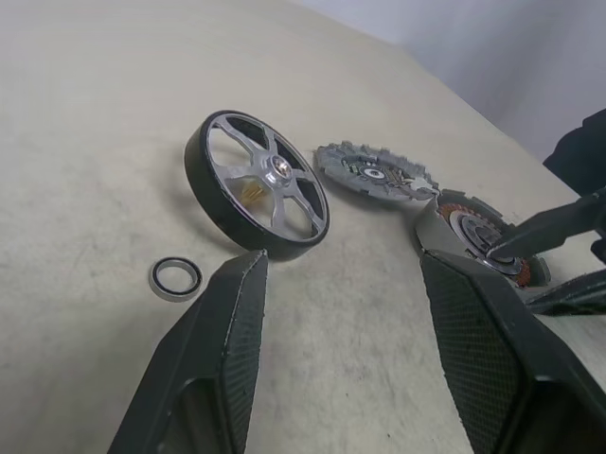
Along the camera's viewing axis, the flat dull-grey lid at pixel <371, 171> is 27.2 cm out.
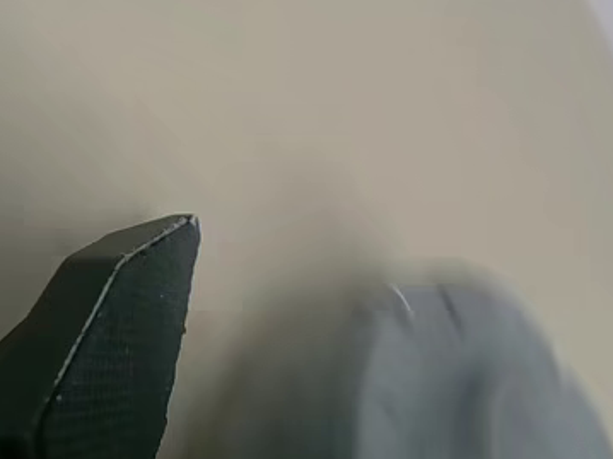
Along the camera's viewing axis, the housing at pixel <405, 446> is 10.7 cm out.
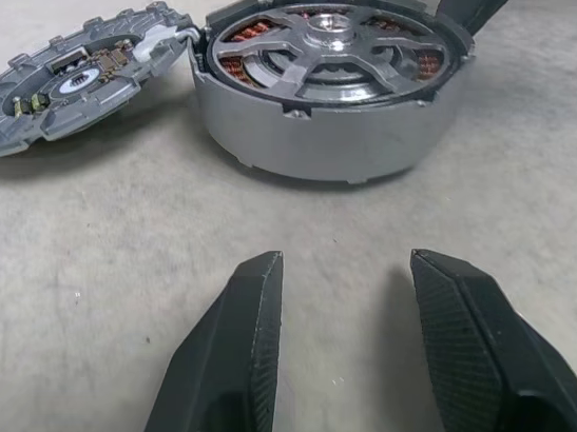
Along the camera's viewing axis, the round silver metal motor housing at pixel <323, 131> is 11.1 cm out.
